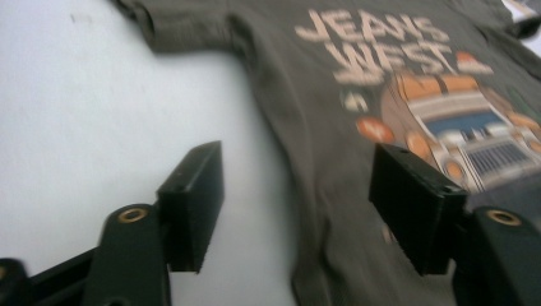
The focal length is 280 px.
- Looking at this photo, what's the depth of the spot at pixel <430, 15>?
- about 0.28 meters
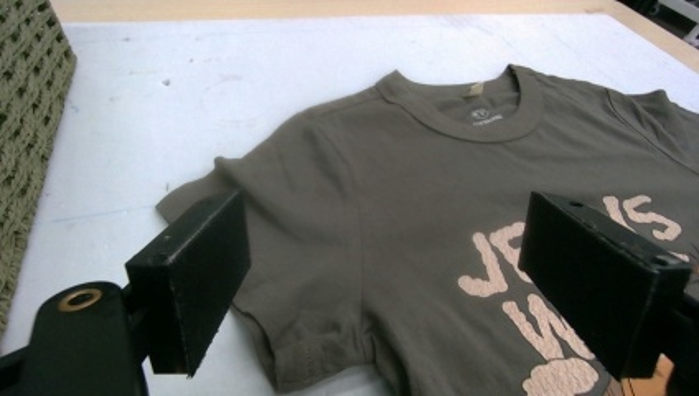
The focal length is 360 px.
- Looking at this photo, what's the depth of the spot at pixel <107, 210>?
- about 0.19 meters
